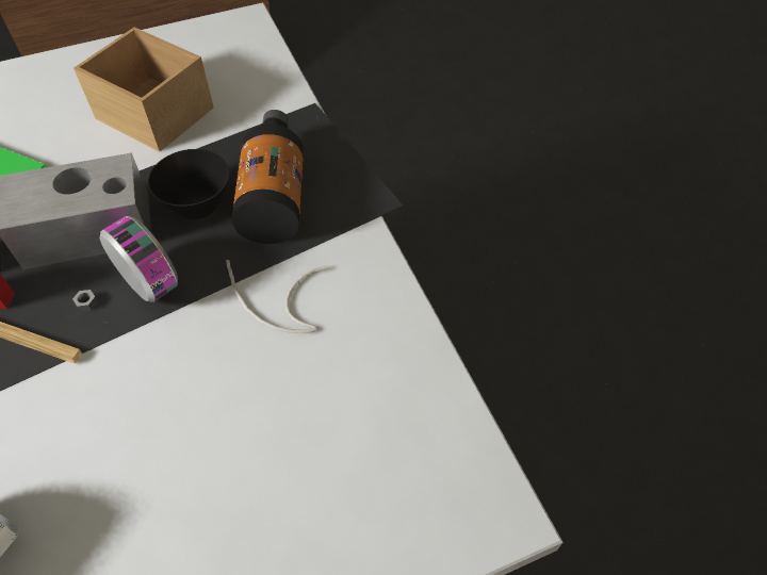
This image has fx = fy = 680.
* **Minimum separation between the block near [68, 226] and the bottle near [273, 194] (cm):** 9 centimetres
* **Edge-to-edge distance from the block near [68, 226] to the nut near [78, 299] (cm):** 5 centimetres
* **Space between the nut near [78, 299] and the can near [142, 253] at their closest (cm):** 3 centimetres
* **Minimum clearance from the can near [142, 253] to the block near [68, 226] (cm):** 1 centimetre
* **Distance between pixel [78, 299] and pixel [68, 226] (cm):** 8 centimetres
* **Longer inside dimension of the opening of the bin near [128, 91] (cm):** 10 centimetres
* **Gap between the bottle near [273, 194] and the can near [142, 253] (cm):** 8 centimetres
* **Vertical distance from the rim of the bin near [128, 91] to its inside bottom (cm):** 7 centimetres
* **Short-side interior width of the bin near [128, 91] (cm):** 9 centimetres
